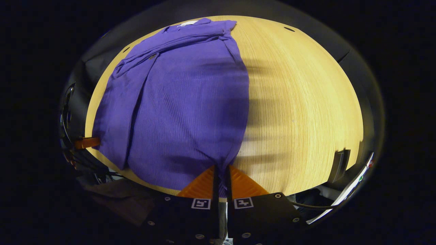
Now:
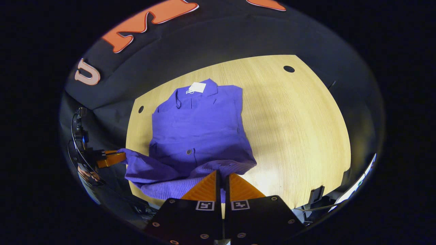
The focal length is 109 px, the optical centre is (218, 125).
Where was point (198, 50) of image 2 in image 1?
out of view
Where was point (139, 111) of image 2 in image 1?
[123, 52]
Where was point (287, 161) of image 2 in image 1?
[298, 81]
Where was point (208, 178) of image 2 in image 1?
on the gripper
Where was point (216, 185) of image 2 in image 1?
on the gripper
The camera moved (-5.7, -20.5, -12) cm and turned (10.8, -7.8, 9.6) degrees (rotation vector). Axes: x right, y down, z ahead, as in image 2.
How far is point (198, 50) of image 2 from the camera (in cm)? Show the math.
In image 1: out of view, so can't triangulate
Depth by eye ≈ 34.5 cm
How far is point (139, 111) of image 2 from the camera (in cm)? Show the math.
In image 1: (123, 52)
Lens distortion: too large to triangulate
Depth by eye ≈ 52.8 cm
